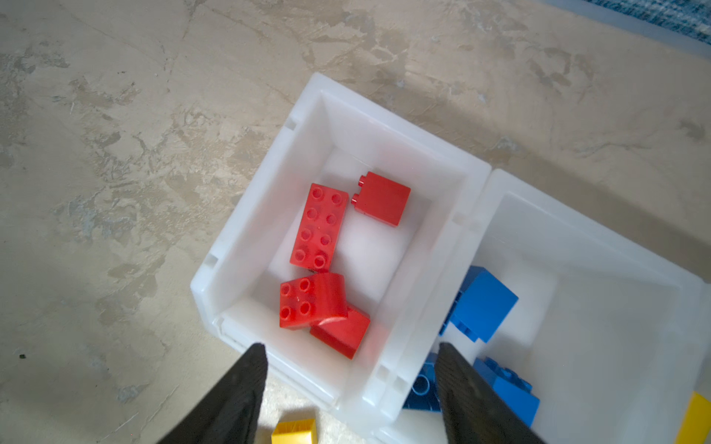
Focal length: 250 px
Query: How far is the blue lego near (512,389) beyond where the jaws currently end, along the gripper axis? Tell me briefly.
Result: 4.0 centimetres from the fingertips.
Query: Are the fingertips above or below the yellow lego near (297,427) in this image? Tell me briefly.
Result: The fingertips appear above the yellow lego near (297,427) in the image.
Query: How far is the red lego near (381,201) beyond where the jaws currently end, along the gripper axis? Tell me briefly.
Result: 12.8 centimetres from the fingertips.
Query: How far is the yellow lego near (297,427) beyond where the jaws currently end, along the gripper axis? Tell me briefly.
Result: 4.4 centimetres from the fingertips.
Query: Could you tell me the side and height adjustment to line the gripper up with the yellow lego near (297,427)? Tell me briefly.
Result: Roughly 4.0 centimetres to the left and 13.6 centimetres down.
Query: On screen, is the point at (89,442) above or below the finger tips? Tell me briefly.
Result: In the photo, the point at (89,442) is below the finger tips.
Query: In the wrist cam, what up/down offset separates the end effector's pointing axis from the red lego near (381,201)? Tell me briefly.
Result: Looks like 0.7 centimetres up.
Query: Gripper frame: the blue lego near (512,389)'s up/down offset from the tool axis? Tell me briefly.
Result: Nudge it 8.6 centimetres down.
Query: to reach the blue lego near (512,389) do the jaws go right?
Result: yes
